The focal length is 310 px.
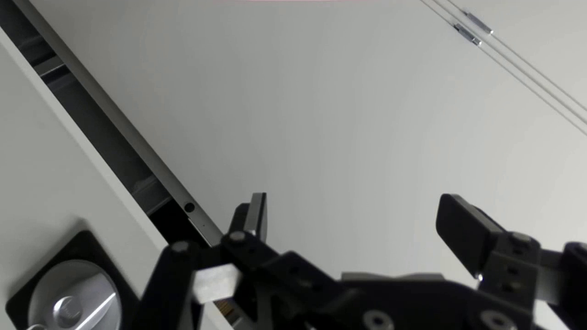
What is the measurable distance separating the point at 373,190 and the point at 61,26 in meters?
0.605

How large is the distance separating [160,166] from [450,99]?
51.3cm

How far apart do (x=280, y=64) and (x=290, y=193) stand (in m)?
0.241

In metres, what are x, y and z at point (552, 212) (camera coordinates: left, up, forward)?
(-0.432, -0.079, 0.514)

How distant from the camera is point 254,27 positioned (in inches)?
23.31

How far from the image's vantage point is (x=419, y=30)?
0.619m

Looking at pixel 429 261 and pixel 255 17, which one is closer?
pixel 429 261

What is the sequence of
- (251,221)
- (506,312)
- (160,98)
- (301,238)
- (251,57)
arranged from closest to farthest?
(506,312), (251,221), (301,238), (160,98), (251,57)

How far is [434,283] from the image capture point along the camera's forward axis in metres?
0.089

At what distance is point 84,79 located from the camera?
1.724ft

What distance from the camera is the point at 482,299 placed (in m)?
0.077

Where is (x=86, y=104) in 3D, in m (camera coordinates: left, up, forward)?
(0.354, 0.106, 0.550)

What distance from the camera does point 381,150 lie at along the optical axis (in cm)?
52.5

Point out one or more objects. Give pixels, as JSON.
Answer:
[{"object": "handle", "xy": [69, 302]}]

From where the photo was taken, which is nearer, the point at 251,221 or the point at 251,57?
the point at 251,221

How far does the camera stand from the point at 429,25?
624mm

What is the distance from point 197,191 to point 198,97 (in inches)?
6.50

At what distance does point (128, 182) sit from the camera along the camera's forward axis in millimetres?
511
